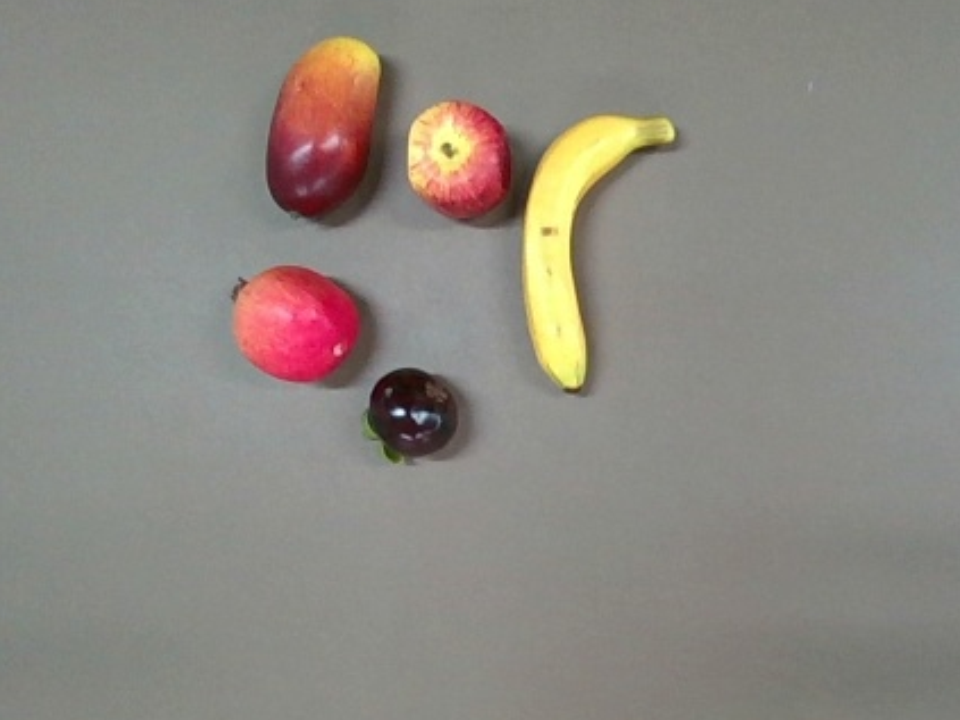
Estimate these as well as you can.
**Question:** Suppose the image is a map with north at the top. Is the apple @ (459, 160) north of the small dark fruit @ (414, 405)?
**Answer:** yes

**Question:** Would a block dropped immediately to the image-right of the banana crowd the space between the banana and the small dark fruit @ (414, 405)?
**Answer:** no

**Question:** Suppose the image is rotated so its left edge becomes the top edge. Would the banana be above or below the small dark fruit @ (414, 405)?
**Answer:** below

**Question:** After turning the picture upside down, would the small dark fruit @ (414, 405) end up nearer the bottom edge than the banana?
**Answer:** no

